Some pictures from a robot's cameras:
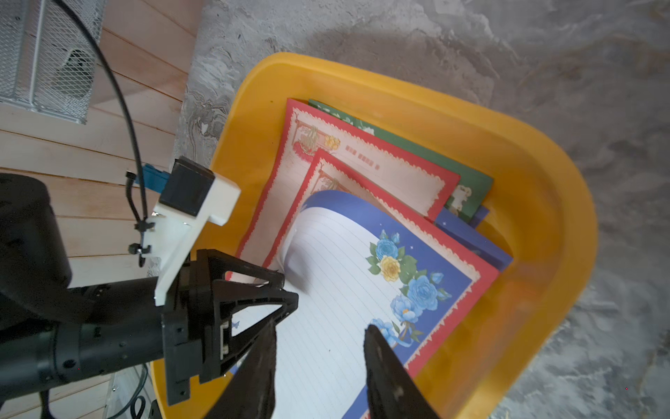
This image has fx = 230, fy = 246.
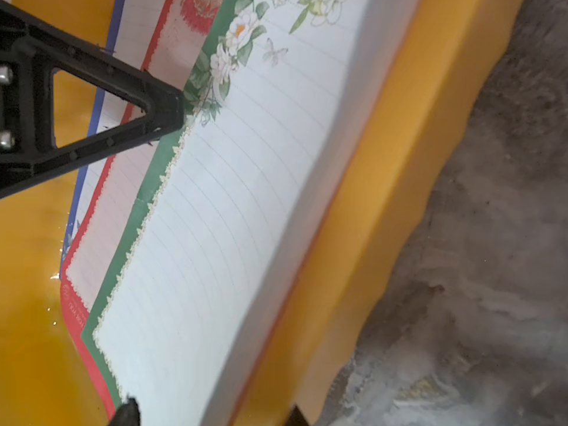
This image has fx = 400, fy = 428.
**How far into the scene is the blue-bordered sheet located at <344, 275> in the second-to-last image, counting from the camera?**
208 millimeters

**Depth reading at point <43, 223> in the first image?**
116 millimeters

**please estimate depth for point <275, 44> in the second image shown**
149 millimeters

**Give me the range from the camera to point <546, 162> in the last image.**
117 millimeters

